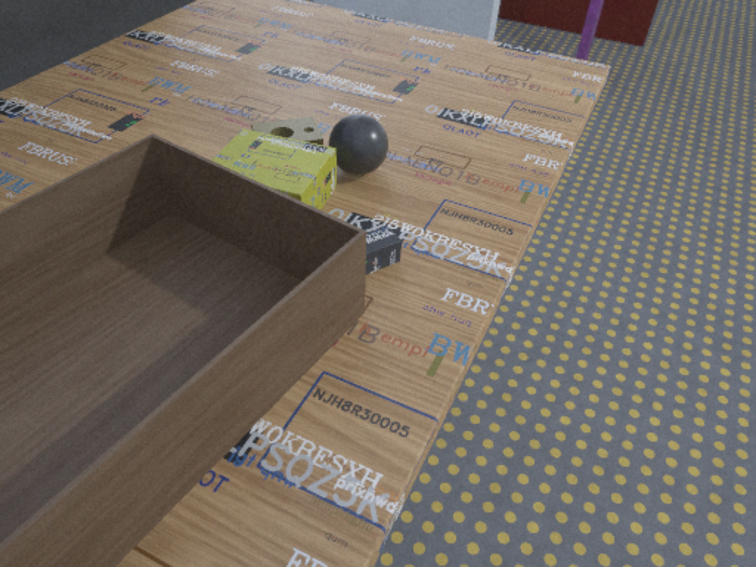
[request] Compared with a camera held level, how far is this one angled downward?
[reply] 44 degrees.
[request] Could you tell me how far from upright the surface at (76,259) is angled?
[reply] 0 degrees.
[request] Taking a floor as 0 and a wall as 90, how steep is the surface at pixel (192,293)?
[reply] 0 degrees.
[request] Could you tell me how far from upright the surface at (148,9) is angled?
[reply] 0 degrees.
